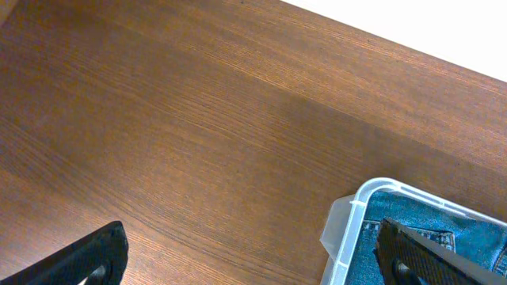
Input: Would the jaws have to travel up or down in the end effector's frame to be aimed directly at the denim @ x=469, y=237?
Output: down
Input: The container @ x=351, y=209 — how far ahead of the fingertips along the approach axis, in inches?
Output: approximately 4.7 in
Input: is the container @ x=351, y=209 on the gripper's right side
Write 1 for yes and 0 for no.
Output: 1
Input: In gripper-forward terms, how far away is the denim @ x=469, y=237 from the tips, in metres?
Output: approximately 0.096 m
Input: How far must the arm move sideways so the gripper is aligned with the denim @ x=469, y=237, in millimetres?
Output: 192 mm right
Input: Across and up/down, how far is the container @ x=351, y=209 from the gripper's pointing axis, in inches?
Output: 3.6 in right and 3.6 in down
